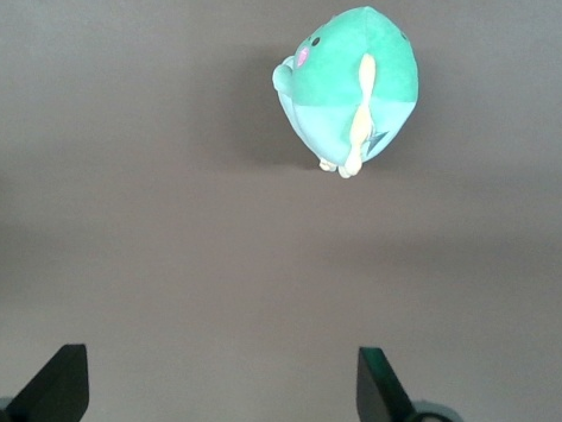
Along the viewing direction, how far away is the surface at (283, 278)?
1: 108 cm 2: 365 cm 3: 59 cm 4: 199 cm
3
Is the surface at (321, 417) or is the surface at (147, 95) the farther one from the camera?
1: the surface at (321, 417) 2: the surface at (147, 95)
1
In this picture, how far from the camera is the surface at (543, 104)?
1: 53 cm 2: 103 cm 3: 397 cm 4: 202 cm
1
